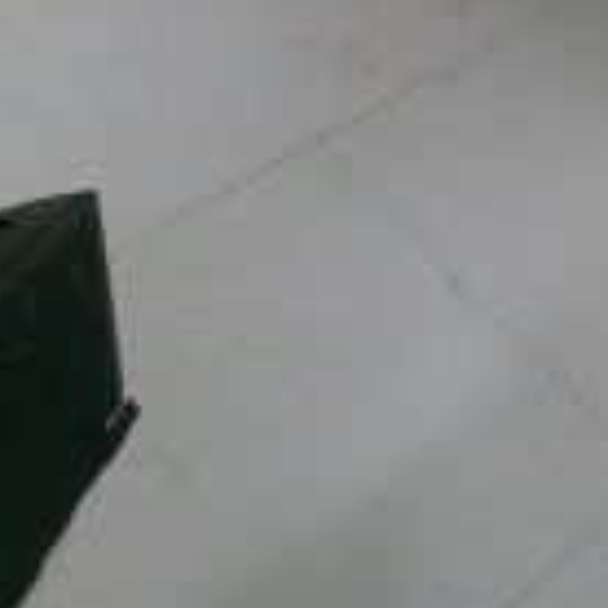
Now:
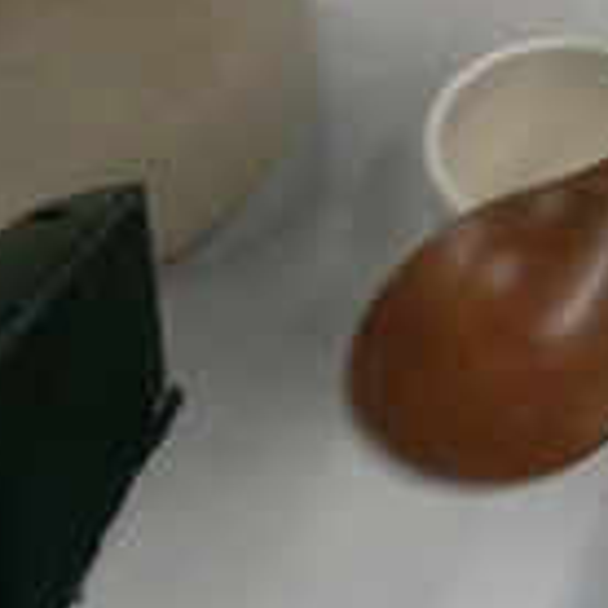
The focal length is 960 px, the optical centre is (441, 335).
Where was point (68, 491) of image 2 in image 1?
on the gripper
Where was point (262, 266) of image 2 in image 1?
out of view
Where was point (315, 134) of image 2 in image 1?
out of view
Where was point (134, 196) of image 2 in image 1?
on the gripper
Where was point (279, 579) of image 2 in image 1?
out of view
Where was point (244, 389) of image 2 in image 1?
out of view
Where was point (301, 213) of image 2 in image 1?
out of view
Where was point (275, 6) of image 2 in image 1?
out of view
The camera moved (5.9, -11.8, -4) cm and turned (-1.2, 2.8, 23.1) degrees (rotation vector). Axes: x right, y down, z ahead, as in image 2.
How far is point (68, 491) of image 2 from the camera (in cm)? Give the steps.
Match in image 1: it moves with the camera, so can't triangulate
Estimated depth ≈ 8.7 cm
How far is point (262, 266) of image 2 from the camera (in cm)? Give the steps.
Match in image 1: out of view, so can't triangulate
Estimated depth ≈ 29.0 cm
